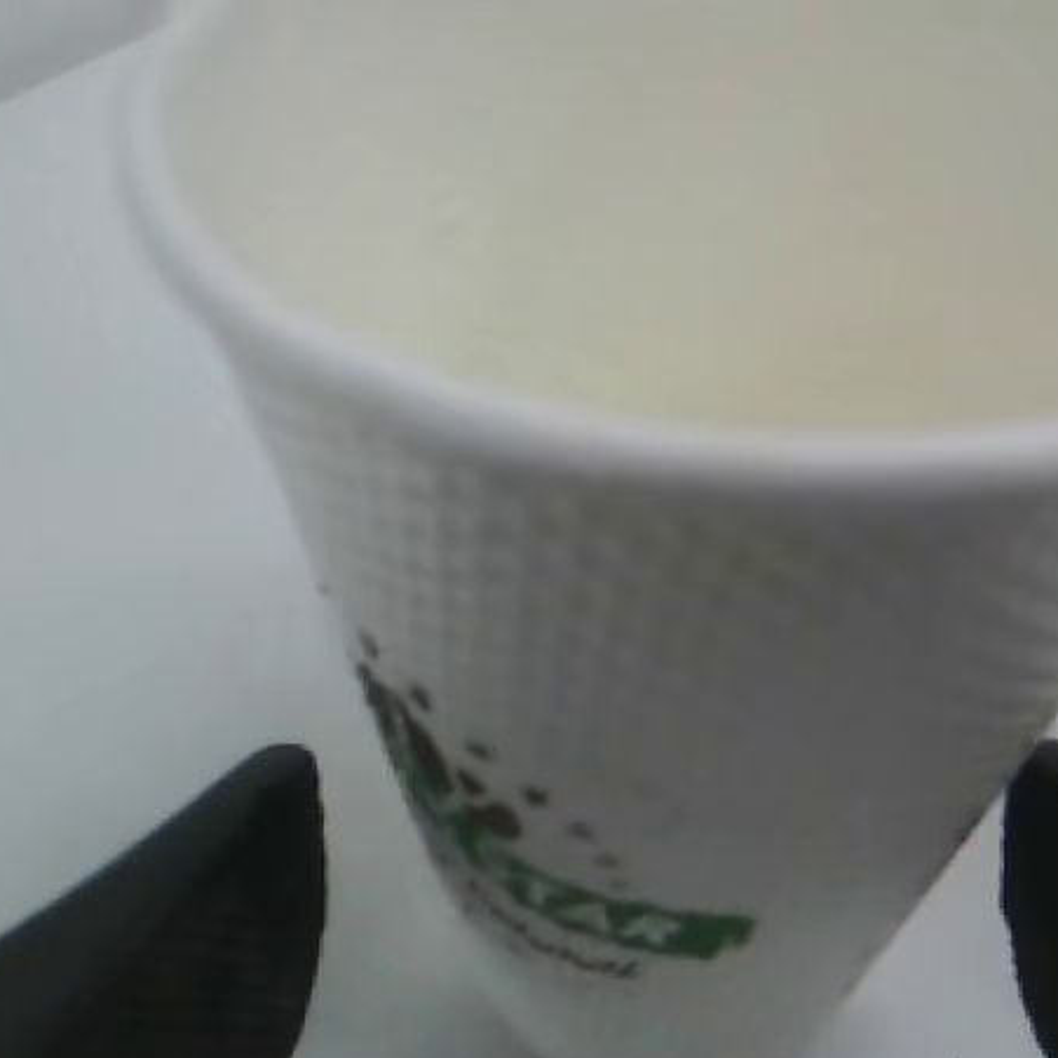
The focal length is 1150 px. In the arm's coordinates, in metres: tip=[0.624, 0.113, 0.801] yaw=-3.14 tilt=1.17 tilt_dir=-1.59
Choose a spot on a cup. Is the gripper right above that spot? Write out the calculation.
Cup: pixel (761, 566)
Where the gripper would land: (645, 1007)
Gap right in the picture ~ 0.002 m
Gap up in the picture ~ -0.018 m, ignoring height (the point only appears above the landing spot because of the viewpoint)
Picture right, in the arm's axes = (cos(yaw), sin(yaw)) = (cos(-3.14), sin(-3.14)) = (-1.000, -0.002)
Picture up, in the arm's axes = (-sin(yaw), cos(yaw)) = (0.002, -1.000)
Move = gap right * picture right + gap up * picture up = 0.002 * (-1.000, -0.002) + (-0.018) * (0.002, -1.000) = (-0.002, 0.018) m
Goal = tip + move = (0.624, 0.113) + (-0.002, 0.018) = (0.622, 0.131) m
Distance to move = sqrt((-0.002)**2 + 0.018**2) = 0.018 m
Lined up (within 0.02 m)? 0.018 < 0.02, so yes
